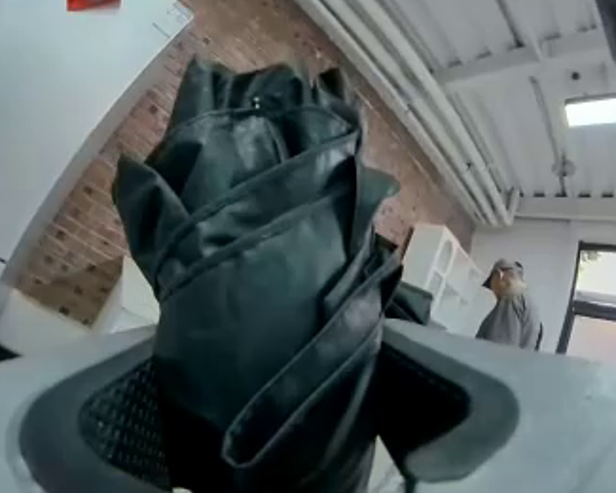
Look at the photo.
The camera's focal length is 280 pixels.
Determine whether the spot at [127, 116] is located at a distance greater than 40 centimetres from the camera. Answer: Yes.
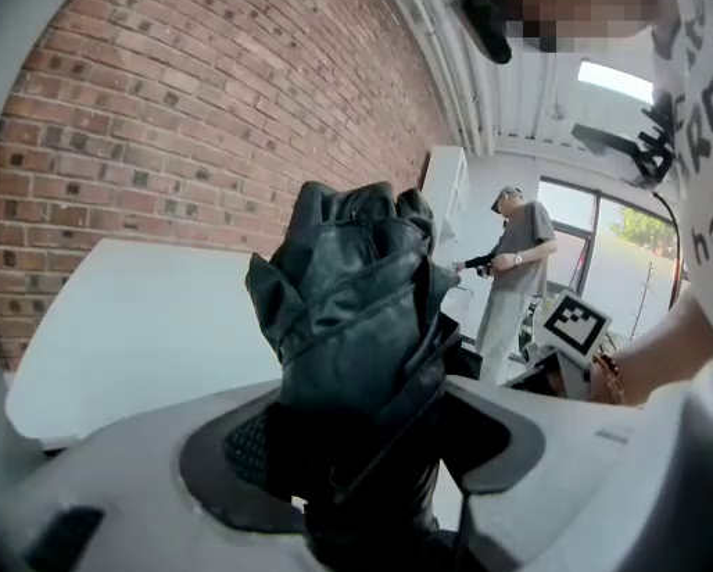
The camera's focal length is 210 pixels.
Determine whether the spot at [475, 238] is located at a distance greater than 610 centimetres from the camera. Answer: No.
